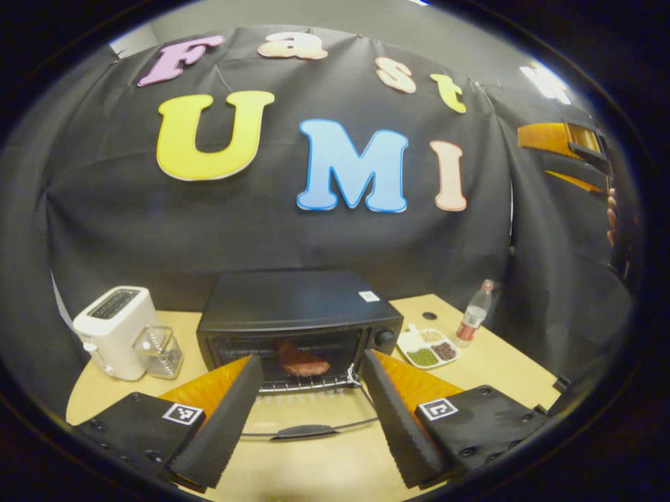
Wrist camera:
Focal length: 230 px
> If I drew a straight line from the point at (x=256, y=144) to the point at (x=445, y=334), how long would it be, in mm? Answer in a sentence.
Going straight from the point at (x=256, y=144) to the point at (x=445, y=334) covers 811 mm.
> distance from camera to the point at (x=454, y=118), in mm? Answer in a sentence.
The photo places the point at (x=454, y=118) at a depth of 681 mm.
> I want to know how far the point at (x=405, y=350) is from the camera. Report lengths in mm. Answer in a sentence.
The point at (x=405, y=350) has a depth from the camera of 491 mm.
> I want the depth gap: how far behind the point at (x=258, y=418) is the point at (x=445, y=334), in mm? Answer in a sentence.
Subtracting the depth of the point at (x=258, y=418) from that of the point at (x=445, y=334) gives 296 mm.
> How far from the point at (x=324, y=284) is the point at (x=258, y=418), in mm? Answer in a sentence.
The distance of the point at (x=258, y=418) from the point at (x=324, y=284) is about 346 mm.
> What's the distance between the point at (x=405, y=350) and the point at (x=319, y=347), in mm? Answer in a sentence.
A straight line from the point at (x=405, y=350) to the point at (x=319, y=347) would be 218 mm long.
